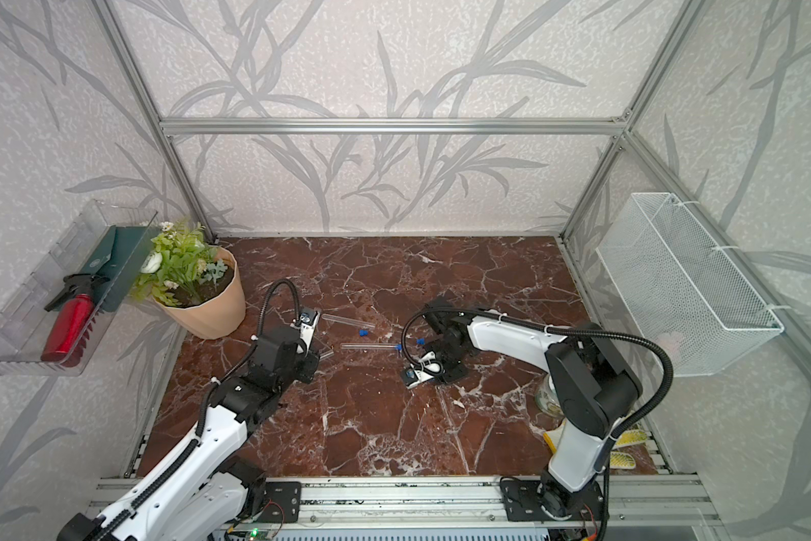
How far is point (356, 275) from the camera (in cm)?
113.2
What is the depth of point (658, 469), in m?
0.813
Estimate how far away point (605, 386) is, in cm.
50.1
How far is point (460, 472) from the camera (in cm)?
79.0
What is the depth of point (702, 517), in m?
0.732
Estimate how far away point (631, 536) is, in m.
0.709
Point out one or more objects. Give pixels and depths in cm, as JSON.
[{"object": "clear test tube", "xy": [354, 346], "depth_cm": 97.2}, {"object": "terracotta pot with green plant", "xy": [198, 286], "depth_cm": 95.3}]
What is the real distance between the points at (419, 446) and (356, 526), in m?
0.197
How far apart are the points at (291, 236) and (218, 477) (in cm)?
75.9
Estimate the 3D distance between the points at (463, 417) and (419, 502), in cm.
19.9
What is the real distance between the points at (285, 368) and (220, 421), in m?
0.129
